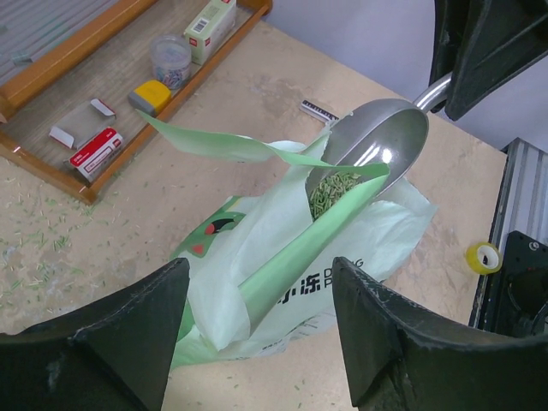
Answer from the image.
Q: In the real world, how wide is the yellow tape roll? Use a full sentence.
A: A grasp on the yellow tape roll requires a jaw opening of about 4.9 cm.
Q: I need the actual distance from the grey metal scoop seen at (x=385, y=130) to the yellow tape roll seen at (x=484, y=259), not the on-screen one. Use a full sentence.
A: The yellow tape roll seen at (x=484, y=259) lies at a distance from the grey metal scoop seen at (x=385, y=130) of about 38.5 cm.
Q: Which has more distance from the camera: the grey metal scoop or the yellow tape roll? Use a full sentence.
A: Ranking the yellow tape roll and the grey metal scoop by depth, the farther comes out as the yellow tape roll.
